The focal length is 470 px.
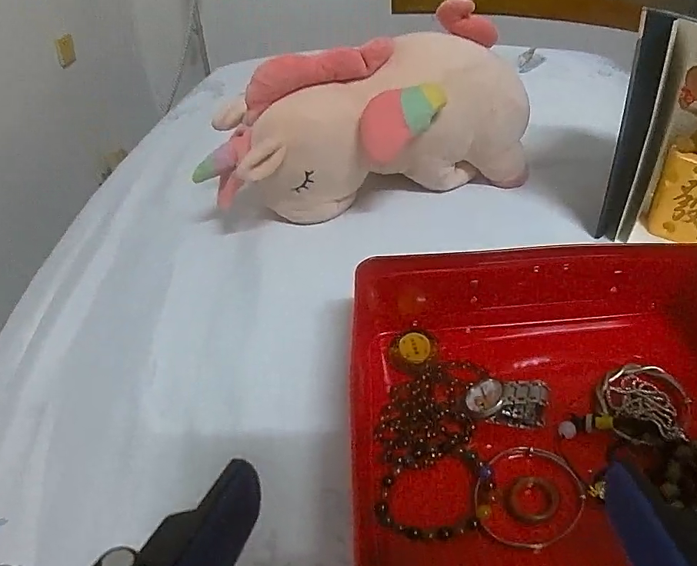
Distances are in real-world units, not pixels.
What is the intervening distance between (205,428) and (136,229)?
1.006 ft

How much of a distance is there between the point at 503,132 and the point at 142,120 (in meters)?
1.619

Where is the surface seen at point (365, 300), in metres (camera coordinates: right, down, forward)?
(0.010, 0.010, 0.286)

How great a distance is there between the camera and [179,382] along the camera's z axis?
1.057 feet

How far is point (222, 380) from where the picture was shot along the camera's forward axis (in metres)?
0.318

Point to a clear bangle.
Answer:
[531,504]

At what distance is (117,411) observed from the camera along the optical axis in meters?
0.312

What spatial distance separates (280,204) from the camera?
1.416 feet

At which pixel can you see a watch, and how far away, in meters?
(503, 402), 0.247 meters

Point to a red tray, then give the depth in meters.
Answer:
(585, 275), 0.290 meters

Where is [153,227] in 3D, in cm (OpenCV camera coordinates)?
(-22.1, -6.7, 50.0)

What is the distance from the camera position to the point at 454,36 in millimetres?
406

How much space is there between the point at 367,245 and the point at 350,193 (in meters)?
0.059

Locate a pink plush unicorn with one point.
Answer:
(369, 121)

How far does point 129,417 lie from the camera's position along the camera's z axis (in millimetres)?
305

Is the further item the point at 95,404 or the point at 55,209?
the point at 55,209

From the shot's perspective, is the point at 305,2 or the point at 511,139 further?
the point at 305,2

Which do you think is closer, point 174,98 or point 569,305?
point 569,305

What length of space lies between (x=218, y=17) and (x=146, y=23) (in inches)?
11.37

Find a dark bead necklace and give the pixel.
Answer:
(424,427)

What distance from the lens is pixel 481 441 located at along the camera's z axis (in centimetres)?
25.3

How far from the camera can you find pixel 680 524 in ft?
0.218
